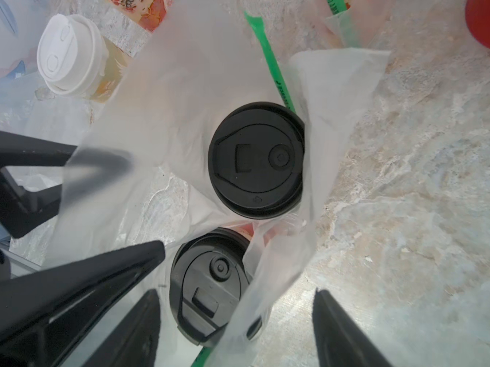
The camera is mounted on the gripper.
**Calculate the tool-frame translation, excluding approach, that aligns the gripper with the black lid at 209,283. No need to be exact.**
left: 3 centimetres and down: 8 centimetres

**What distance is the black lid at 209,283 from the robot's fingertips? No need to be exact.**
11 centimetres

